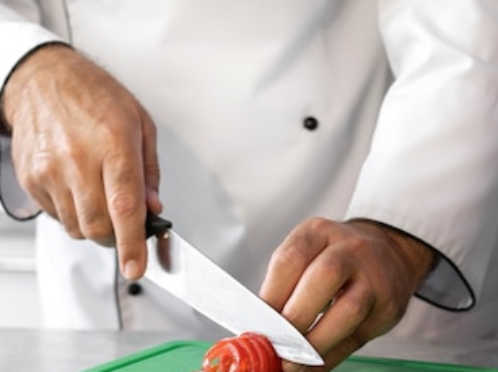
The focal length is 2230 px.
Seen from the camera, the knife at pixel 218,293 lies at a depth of 144.6 cm.
